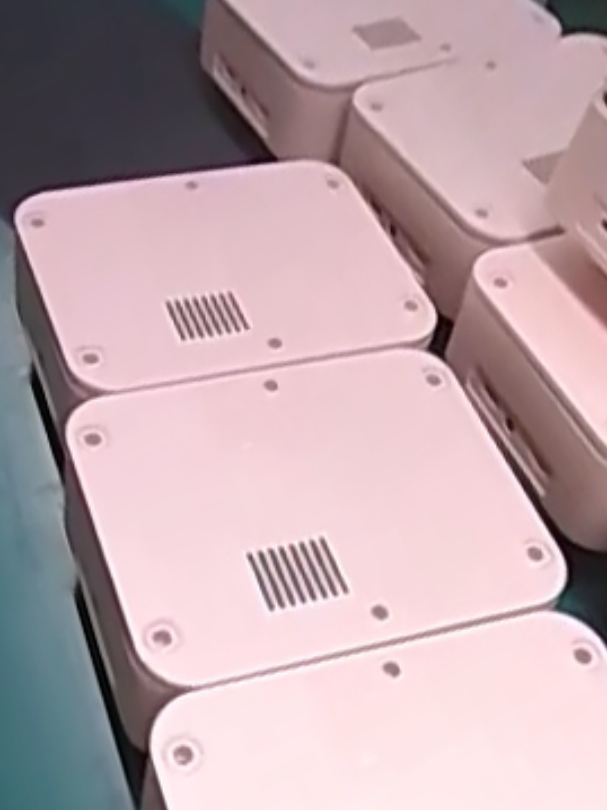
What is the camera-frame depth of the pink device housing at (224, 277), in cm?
44.1
